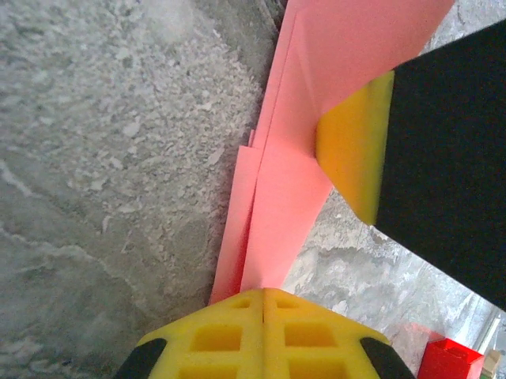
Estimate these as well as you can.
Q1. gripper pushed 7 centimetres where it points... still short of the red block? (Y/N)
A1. Y

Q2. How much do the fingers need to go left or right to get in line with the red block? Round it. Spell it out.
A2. right: fifteen centimetres

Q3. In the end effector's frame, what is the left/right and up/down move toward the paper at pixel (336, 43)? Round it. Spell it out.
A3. right: two centimetres, up: seven centimetres

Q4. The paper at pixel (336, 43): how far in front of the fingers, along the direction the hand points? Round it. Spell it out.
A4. four centimetres

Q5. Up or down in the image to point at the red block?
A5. down

